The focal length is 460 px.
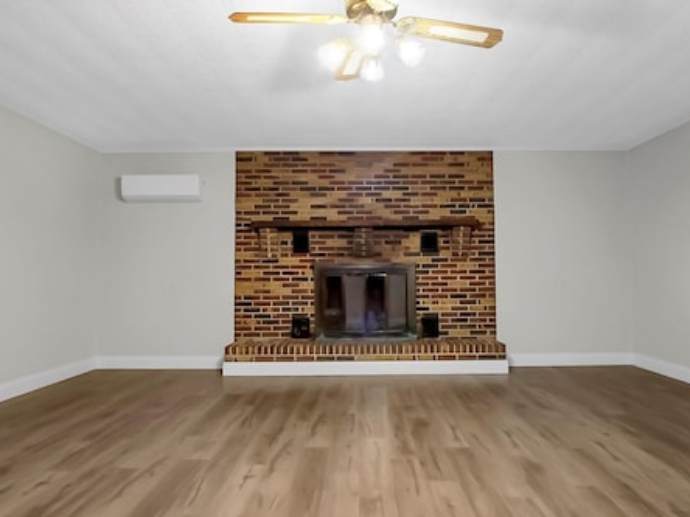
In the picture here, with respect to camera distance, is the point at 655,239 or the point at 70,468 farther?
the point at 655,239

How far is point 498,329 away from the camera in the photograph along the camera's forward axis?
16.5 ft

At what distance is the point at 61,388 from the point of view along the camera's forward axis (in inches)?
164

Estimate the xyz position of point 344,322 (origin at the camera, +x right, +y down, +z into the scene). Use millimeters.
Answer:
(0, 705, 5132)

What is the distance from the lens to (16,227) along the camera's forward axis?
3.95 m

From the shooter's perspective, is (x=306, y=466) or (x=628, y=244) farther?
(x=628, y=244)

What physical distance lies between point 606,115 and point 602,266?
1788mm

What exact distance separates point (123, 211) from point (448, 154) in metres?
3.65

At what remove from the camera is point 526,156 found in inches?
201

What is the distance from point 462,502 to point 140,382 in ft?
11.2

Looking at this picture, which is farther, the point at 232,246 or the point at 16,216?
the point at 232,246

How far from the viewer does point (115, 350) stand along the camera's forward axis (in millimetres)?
5101

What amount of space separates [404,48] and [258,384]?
3228mm

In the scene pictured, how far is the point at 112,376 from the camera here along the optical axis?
15.4 ft

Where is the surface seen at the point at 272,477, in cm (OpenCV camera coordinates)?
(-34, 105, 224)

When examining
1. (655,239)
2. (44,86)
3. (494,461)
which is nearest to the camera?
(494,461)

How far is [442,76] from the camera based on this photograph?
318 centimetres

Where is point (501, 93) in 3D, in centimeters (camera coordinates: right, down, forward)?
(121, -127, 348)

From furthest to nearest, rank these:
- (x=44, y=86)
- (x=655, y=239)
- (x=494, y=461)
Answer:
(x=655, y=239) → (x=44, y=86) → (x=494, y=461)

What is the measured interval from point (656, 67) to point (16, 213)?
16.4 feet

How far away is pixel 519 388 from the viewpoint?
3.94 m

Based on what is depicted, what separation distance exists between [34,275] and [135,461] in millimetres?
2529

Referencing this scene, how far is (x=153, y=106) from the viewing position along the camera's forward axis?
385cm
